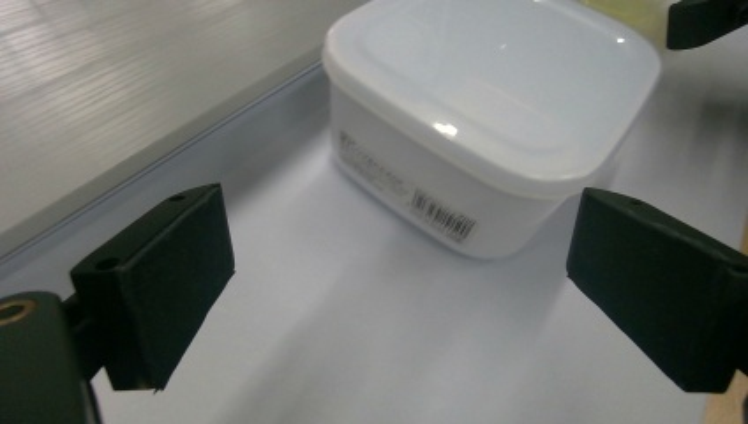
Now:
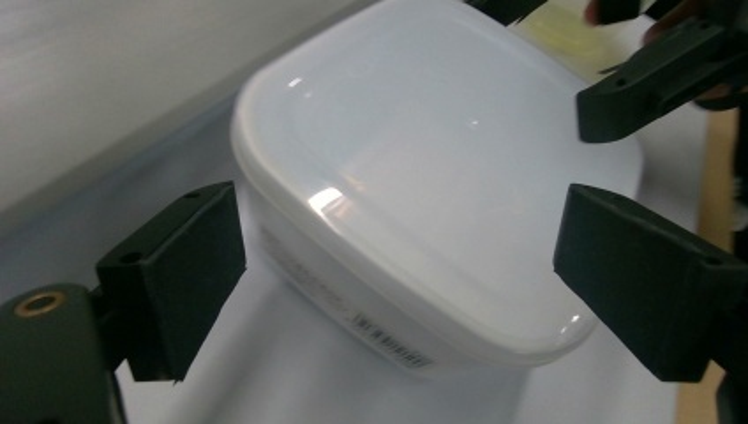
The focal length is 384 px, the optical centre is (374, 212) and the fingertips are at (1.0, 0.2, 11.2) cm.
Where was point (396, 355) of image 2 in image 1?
[446, 231]
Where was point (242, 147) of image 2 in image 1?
[331, 62]
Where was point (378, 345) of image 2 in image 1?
[432, 225]
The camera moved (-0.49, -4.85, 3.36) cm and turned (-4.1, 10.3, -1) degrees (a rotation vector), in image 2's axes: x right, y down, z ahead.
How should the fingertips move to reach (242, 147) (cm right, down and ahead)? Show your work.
Same point in image 1: (331, 62)
Lens distortion: small
With the camera's turn undone = (331, 62) rotated by (4.1, -10.3, 1) degrees = (259, 21)
Shift in y = 21 − 147 = -126 px
Pixels from centre = 21 − 212 = -191 px
Depth = (focal length × move down − pixels from centre × move ahead) / shift = (384 × (-4.85) − (-191) × 3.36) / (-126) = (-1862.4 − (-641.76)) / (-126) = -1220.64 / (-126) = 9.7 cm
Right of the camera = (x − centre x) × depth / focal length = (242 − 374) × 9.7 / 384 = -3.3 cm
Down from the camera = (y − centre y) × depth / focal length = (147 − 212) × 9.7 / 384 = -1.6 cm
Offset = (right, down, depth) − fingertips = (-3.3, -1.6, 9.7) − (1.0, 0.2, 11.2) = (-4.3, -1.8, -1.5) cm
Between the fingers? no
